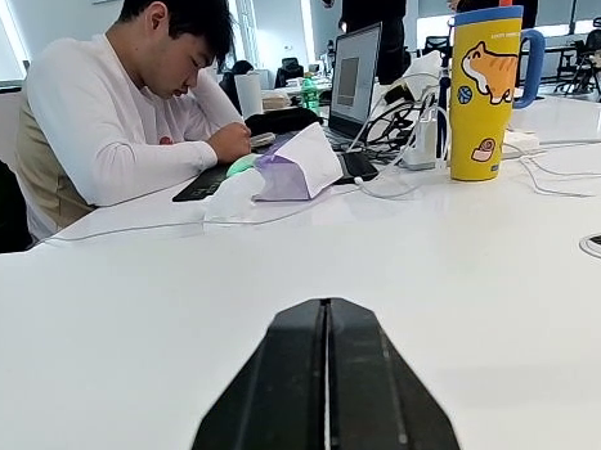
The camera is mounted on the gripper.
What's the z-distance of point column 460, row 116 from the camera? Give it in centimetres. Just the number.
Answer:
55.9
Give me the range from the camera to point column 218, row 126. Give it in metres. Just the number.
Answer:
1.195
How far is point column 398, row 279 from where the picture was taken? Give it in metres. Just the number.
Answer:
0.329
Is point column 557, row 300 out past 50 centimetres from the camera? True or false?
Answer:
False
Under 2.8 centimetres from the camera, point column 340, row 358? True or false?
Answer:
False
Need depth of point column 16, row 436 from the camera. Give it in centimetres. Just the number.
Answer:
21.4
